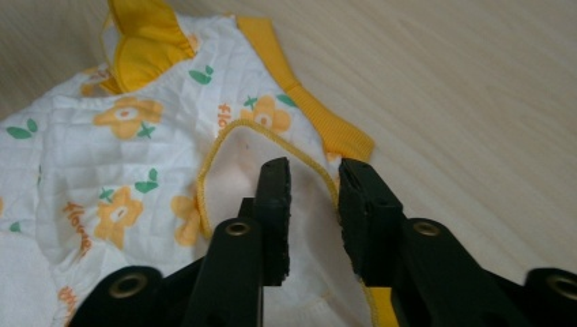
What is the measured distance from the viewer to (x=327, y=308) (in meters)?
0.123

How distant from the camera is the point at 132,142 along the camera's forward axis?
13.9 centimetres

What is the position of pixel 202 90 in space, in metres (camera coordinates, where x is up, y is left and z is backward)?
(0.040, 0.048, -0.165)

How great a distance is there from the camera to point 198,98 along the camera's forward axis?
16.3 centimetres

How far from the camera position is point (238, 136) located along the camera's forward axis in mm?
114

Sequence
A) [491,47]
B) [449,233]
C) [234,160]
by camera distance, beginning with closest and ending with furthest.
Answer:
[449,233]
[234,160]
[491,47]

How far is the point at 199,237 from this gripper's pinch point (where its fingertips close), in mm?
49

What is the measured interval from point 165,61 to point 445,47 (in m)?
0.180

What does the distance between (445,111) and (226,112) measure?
5.18 inches

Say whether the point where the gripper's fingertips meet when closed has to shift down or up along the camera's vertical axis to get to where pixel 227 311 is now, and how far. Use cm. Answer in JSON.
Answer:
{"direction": "down", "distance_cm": 1.7}

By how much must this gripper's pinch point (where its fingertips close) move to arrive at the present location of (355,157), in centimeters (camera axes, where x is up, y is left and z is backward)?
(1.0, -2.8, -4.8)

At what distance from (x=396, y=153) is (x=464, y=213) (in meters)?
0.048

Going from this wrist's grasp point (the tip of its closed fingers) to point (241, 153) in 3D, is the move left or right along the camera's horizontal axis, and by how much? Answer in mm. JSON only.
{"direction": "left", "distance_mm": 27}

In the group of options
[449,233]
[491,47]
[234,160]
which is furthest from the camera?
[491,47]

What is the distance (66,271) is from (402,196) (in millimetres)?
160

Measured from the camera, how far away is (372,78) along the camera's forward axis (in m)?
0.190

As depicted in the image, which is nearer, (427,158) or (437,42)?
(427,158)

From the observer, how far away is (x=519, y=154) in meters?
0.170

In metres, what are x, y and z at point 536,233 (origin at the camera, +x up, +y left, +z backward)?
(-0.037, -0.130, -0.154)

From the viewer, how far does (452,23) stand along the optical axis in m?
0.206

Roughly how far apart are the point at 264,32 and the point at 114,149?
0.361 feet

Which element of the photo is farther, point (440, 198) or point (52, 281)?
point (440, 198)

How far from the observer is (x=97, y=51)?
20.1cm

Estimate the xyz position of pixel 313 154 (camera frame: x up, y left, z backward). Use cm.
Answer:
(0.4, -1.2, -14.2)

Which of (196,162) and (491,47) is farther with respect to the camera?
(491,47)

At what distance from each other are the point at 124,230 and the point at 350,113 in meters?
0.134

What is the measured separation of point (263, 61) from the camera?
171 millimetres
